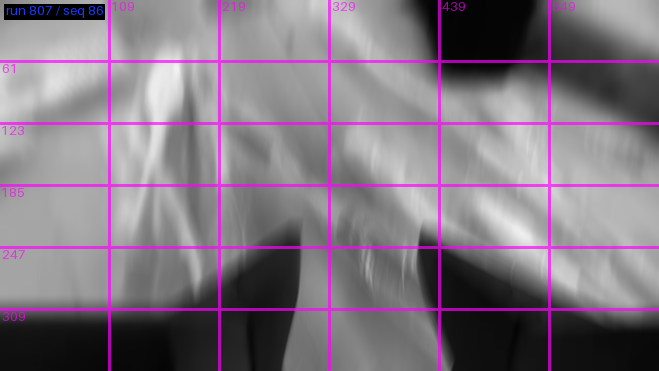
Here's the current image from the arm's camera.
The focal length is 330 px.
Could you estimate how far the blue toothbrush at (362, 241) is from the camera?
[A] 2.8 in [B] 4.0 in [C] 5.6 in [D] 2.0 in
C
